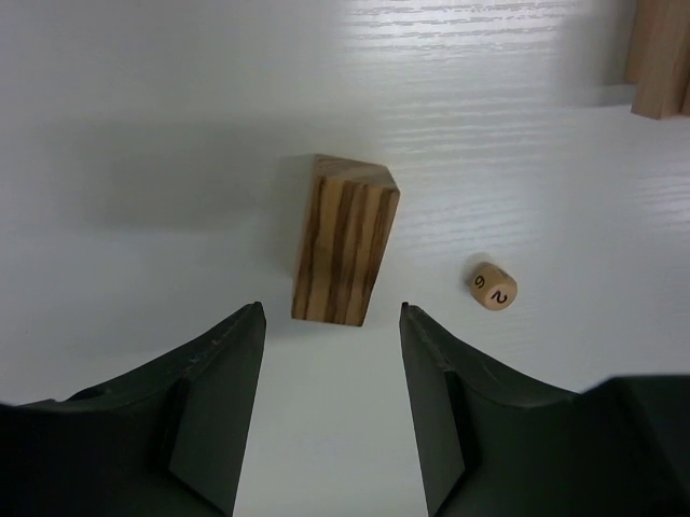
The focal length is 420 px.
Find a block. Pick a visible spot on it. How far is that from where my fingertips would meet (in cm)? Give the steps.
Where the fingertips would meet: at (329, 311), depth ≈ 14.9 cm
Block: at (356, 194), depth ≈ 14.3 cm
Ahead = object depth − fingertip depth = 14.3 − 14.9 = -0.6 cm
Right of the fingertips ≈ 0.9 cm
Down from the fingertips ≈ -4.0 cm
Distance = √(ahead² + right² + down²) = √((-0.6)² + 0.9² + (-4.0)²) = 4.1 cm
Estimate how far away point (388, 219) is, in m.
0.149
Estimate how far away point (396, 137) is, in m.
0.163
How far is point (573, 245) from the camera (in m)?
0.193
